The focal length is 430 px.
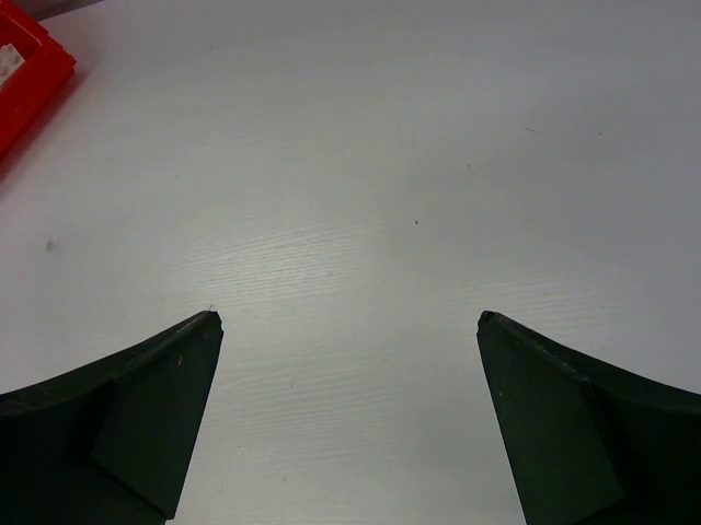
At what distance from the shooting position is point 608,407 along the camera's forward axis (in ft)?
0.240

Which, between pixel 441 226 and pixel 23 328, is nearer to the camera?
pixel 441 226

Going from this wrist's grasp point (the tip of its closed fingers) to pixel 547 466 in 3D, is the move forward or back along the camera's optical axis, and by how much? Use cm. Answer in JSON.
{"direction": "back", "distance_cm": 5.2}

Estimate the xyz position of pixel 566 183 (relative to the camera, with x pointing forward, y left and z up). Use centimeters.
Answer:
(30.9, -15.8, 5.6)

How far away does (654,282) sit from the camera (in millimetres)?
284

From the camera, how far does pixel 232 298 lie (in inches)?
13.87

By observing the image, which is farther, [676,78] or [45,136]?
[45,136]

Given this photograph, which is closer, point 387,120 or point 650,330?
point 650,330

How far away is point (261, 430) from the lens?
0.328 metres

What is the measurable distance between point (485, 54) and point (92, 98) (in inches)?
14.72

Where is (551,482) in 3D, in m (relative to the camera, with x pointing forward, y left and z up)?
(0.095, -0.046, -0.049)

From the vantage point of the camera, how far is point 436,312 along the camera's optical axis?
313mm

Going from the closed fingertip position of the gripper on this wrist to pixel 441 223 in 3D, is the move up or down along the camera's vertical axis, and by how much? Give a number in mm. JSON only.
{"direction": "up", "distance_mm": 49}

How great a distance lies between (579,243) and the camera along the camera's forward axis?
0.299 metres

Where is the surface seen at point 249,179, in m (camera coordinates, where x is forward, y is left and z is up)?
(0.369, 0.083, 0.069)

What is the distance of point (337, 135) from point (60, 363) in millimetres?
316

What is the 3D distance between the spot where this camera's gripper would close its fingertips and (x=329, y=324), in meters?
0.184

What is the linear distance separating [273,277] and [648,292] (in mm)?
268

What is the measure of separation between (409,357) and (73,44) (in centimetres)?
46.3

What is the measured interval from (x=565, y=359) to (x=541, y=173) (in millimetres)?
251

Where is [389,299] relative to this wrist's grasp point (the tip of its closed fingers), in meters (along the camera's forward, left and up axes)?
(0.174, -0.032, -0.008)

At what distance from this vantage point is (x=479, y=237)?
316 millimetres

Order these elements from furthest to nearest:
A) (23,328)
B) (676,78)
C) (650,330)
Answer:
1. (23,328)
2. (676,78)
3. (650,330)

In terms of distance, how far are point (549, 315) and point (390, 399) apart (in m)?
0.126

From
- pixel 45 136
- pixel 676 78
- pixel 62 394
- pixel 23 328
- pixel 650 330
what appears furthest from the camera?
pixel 45 136

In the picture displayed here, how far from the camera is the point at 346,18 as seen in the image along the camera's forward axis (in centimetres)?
37.6

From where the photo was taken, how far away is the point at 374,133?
35.0 centimetres
